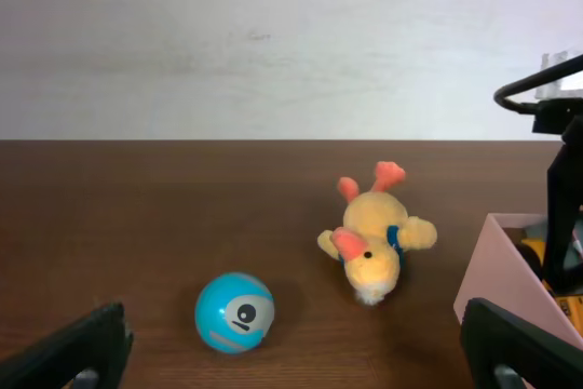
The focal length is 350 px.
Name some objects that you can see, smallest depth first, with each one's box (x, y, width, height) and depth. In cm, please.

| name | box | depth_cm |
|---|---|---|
| blue ball | [195, 272, 79, 81] | 23.9 |
| yellow plush duck | [317, 162, 120, 143] | 32.0 |

